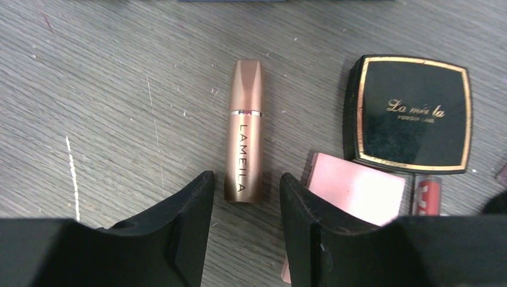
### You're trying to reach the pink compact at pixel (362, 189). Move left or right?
right

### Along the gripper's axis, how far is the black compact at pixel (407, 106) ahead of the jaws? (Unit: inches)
1.0in

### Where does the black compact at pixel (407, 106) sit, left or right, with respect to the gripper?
right

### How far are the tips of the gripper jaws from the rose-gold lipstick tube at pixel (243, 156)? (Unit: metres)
0.019m

